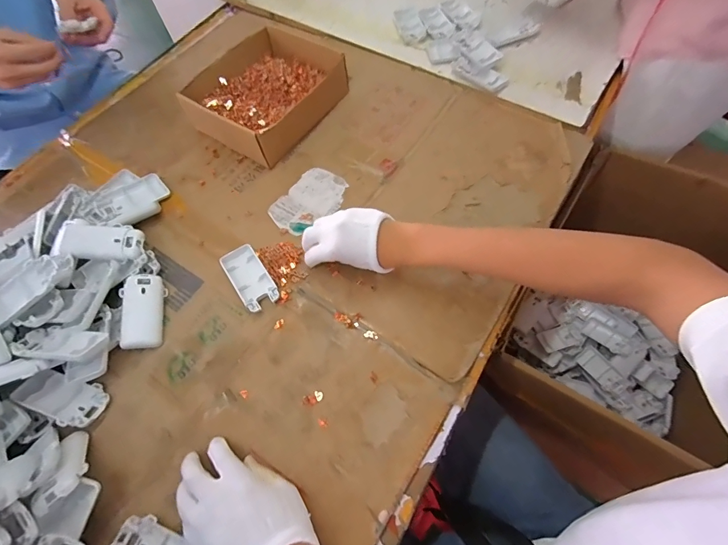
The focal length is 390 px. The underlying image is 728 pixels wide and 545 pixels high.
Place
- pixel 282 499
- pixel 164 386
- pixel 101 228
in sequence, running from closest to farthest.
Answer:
pixel 282 499 < pixel 164 386 < pixel 101 228

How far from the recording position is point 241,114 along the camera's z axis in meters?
0.62

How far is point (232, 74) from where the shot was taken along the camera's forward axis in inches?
25.61

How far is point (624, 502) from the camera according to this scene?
1.068 feet

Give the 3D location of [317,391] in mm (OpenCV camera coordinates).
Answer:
(-54, 136, 449)

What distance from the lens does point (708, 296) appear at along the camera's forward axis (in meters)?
0.30

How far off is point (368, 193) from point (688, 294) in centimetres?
38.9

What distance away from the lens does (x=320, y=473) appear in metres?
0.41

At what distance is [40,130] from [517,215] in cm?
90.6

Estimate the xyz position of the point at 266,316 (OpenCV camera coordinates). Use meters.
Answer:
(-0.122, 0.055, 0.490)

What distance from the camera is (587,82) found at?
0.65 metres

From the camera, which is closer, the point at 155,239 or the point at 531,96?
the point at 155,239

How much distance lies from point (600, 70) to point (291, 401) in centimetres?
71.4

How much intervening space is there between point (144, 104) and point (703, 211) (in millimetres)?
991

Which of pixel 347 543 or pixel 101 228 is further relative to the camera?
pixel 101 228

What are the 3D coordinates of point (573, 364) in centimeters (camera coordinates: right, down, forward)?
(41.5, 18.2, 77.6)

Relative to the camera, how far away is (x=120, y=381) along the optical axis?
0.46 meters

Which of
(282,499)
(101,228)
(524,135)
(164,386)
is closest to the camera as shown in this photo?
(282,499)

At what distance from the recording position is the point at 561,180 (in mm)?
565

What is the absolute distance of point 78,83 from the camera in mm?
814

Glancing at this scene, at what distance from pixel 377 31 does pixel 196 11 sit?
2.270ft

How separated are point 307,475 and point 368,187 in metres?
0.39

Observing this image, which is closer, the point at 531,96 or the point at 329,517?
the point at 329,517
